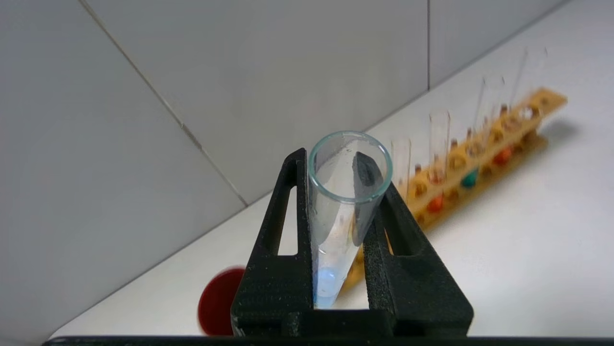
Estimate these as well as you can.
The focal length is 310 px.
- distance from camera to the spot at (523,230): 38.2 cm
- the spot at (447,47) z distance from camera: 54.1 cm
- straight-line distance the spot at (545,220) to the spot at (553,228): 1.2 cm
